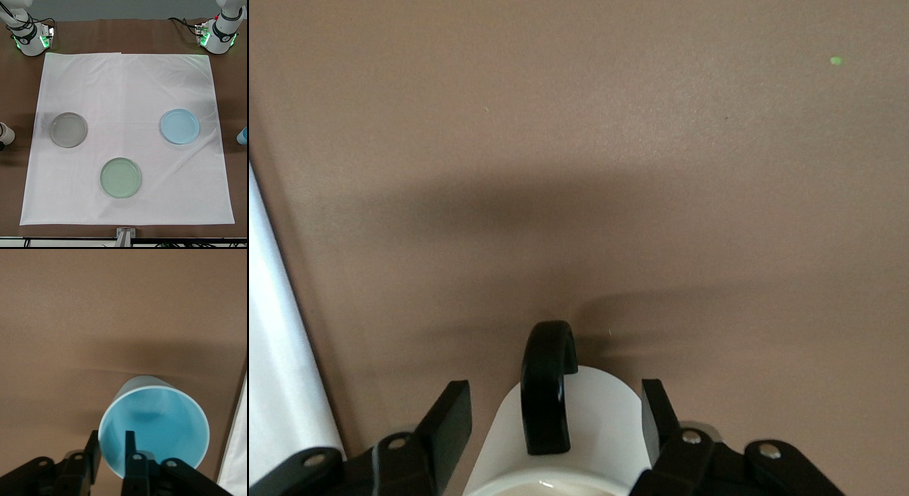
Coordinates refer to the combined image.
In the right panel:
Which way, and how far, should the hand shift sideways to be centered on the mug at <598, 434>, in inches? 0.7 inches right
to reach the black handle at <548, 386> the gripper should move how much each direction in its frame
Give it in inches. 0.1 inches left, then 0.4 inches up, then 0.6 inches back
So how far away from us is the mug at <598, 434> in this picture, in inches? 6.7 inches
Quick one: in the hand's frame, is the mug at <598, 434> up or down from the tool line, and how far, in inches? 0.8 inches down
